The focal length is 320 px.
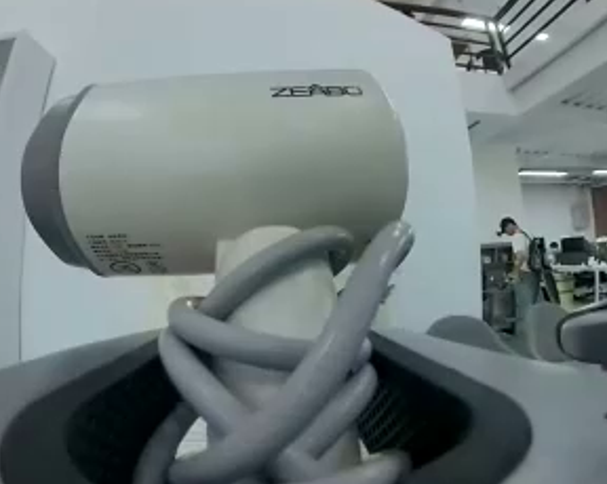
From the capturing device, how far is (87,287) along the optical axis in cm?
111.2

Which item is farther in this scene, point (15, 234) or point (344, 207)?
point (15, 234)

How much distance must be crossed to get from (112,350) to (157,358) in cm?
1.4

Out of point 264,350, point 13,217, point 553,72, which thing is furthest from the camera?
point 553,72

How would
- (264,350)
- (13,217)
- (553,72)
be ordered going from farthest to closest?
(553,72)
(13,217)
(264,350)

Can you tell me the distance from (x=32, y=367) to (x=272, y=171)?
0.090 meters

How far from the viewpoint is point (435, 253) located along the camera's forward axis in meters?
1.262

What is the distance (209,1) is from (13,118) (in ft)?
3.362

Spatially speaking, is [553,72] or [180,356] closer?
[180,356]

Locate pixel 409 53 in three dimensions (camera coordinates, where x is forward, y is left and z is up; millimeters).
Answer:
(1265, -510, 838)

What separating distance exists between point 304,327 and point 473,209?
4.621 ft

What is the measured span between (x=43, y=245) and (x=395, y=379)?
4.902ft

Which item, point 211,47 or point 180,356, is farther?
point 211,47

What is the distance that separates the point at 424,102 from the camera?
1.269 metres

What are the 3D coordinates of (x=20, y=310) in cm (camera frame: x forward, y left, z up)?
(108.6, 119.5, -35.7)

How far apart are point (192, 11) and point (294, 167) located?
60.71 inches

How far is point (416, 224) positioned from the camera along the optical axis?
125.2 centimetres

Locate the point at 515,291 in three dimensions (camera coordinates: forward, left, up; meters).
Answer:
(3.791, -2.676, -0.709)

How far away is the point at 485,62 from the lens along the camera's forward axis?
3.280 meters

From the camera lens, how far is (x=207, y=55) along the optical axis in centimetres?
115.2

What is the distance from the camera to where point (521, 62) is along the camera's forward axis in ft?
9.480

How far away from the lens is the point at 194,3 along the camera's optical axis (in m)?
1.144

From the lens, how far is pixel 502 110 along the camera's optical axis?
3.184 metres
